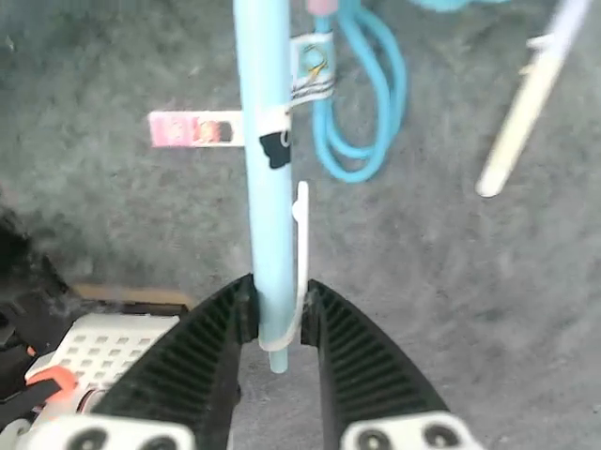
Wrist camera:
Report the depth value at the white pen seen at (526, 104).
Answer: approximately 20.9 cm
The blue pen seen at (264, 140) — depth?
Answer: approximately 10.3 cm
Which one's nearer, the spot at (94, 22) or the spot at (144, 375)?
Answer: the spot at (144, 375)
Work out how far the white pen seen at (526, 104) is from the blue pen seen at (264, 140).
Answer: approximately 16.3 cm
